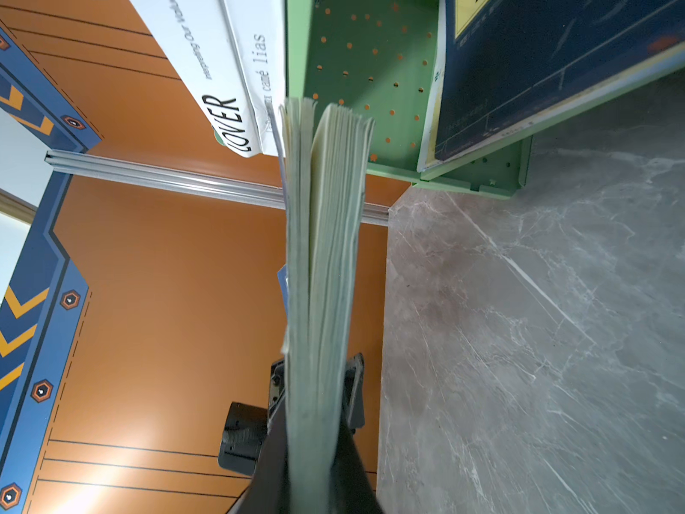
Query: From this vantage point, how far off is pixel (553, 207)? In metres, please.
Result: 0.322
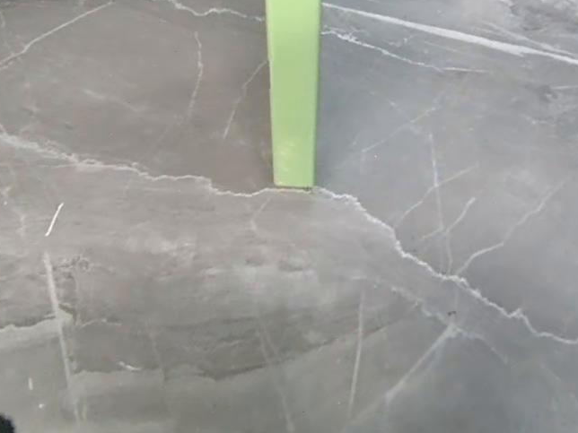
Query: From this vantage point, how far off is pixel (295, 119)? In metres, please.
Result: 0.168
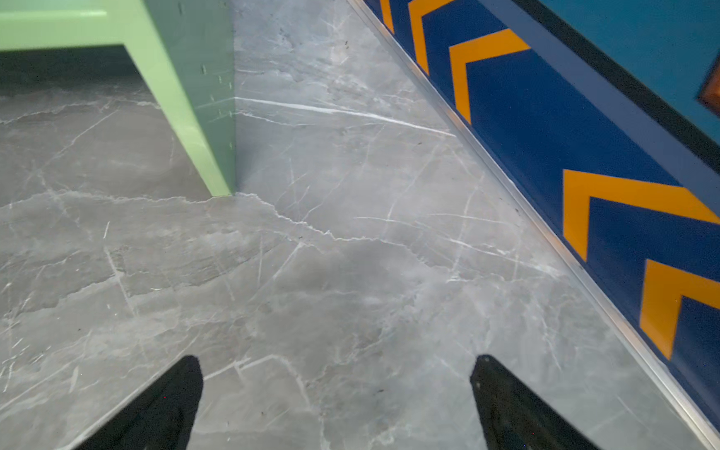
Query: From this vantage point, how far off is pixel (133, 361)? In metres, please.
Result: 0.151
